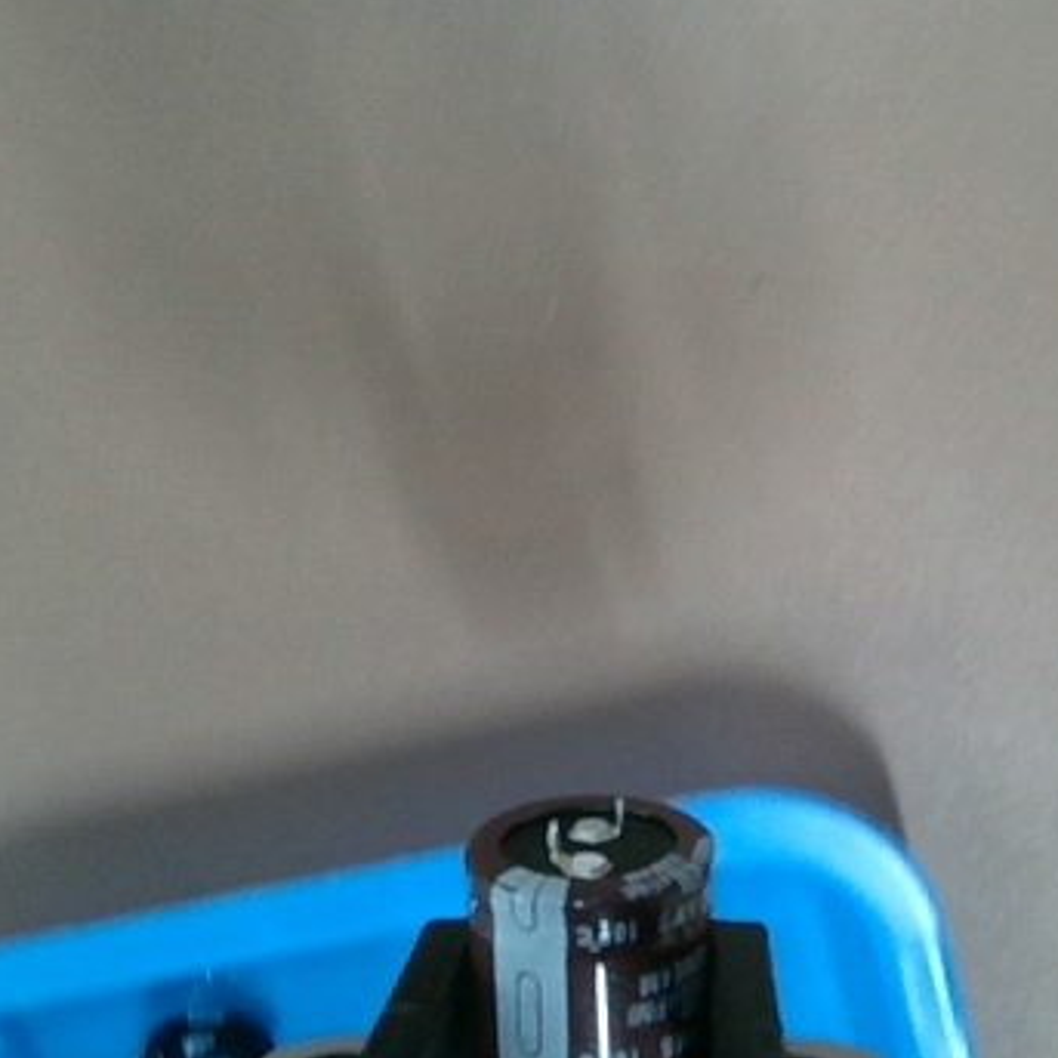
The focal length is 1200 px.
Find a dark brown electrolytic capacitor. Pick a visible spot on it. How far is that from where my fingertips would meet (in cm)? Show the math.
Where the fingertips would meet: at (591, 1032), depth ≈ 16.4 cm
Dark brown electrolytic capacitor: at (596, 1016), depth ≈ 13.1 cm
Ahead = object depth − fingertip depth = 13.1 − 16.4 = -3.3 cm
Right of the fingertips ≈ 0.3 cm
Down from the fingertips ≈ -1.4 cm
Straight-line distance = √(ahead² + right² + down²) = √((-3.3)² + 0.3² + (-1.4)²) = 3.6 cm
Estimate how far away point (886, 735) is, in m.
0.25
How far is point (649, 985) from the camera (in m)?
0.13
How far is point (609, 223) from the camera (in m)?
0.22
